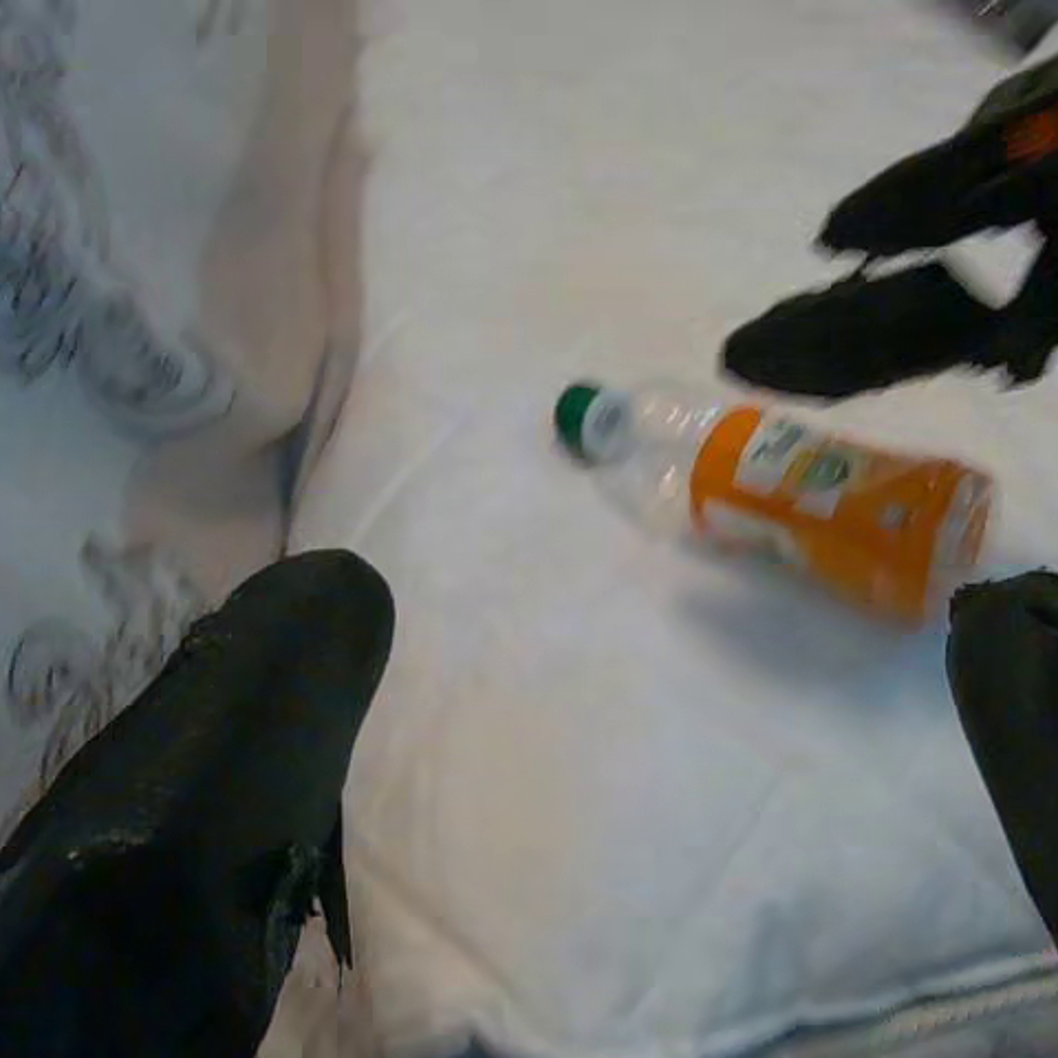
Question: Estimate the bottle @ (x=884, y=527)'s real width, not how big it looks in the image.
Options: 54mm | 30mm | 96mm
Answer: 54mm

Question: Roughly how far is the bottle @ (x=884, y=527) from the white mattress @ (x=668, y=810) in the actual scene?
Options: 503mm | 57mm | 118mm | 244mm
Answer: 118mm

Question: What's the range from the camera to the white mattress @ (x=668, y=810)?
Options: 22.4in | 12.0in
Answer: 12.0in

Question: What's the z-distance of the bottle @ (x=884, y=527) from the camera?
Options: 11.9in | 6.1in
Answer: 11.9in

